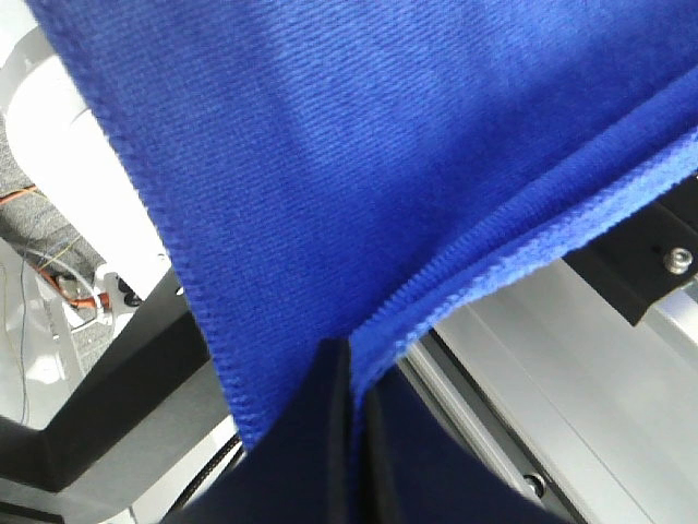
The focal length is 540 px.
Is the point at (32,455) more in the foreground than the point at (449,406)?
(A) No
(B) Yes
B
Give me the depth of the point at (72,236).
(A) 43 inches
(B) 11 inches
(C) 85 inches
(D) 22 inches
A
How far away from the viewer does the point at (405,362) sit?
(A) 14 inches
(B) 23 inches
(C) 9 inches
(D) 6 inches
A
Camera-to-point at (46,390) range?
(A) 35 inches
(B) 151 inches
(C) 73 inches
A
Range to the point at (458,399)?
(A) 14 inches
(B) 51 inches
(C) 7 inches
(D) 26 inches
A
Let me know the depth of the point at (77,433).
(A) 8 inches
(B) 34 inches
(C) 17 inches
A
